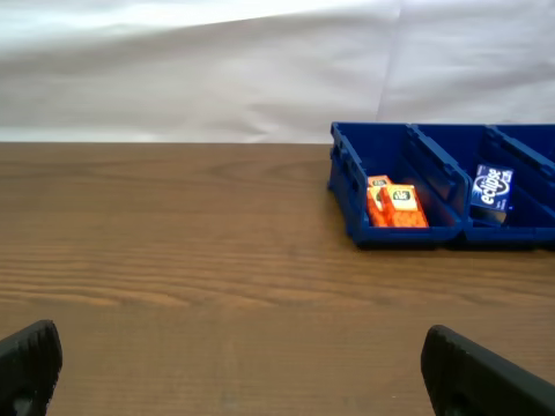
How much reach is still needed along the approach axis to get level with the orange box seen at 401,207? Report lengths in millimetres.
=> 283 mm
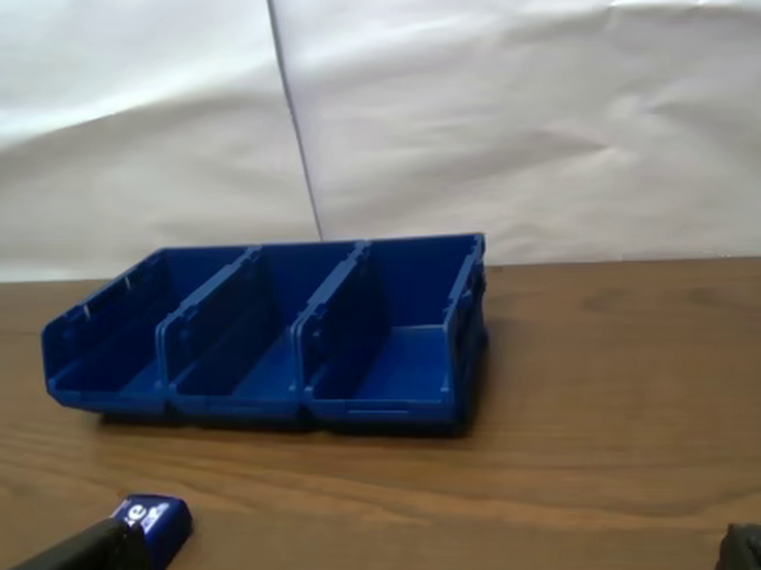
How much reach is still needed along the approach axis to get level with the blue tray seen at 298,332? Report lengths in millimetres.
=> 265 mm
